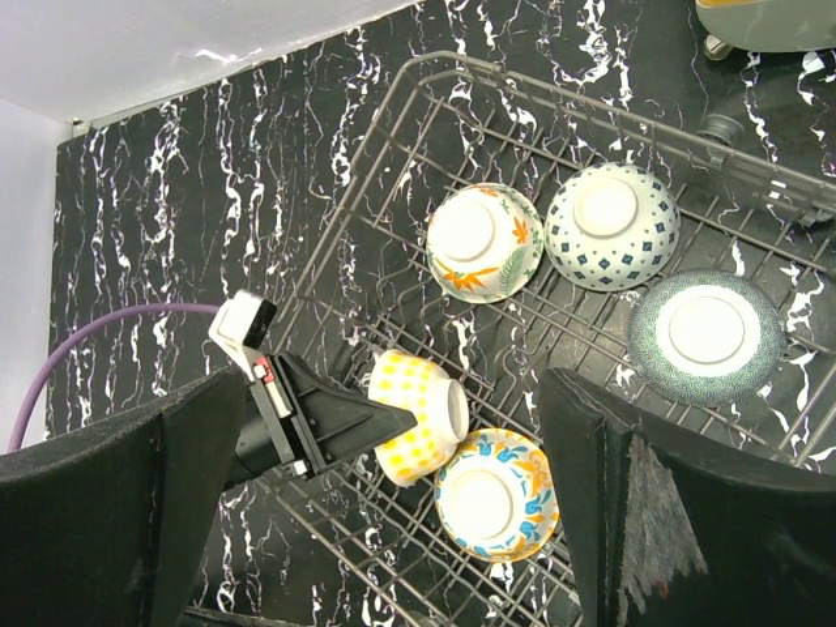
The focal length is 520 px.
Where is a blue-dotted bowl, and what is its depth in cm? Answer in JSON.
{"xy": [614, 216], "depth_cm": 41.3}
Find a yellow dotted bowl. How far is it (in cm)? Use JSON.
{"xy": [408, 382], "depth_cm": 43.2}
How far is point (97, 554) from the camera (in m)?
0.08
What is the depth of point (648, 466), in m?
0.08
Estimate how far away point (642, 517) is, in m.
0.09
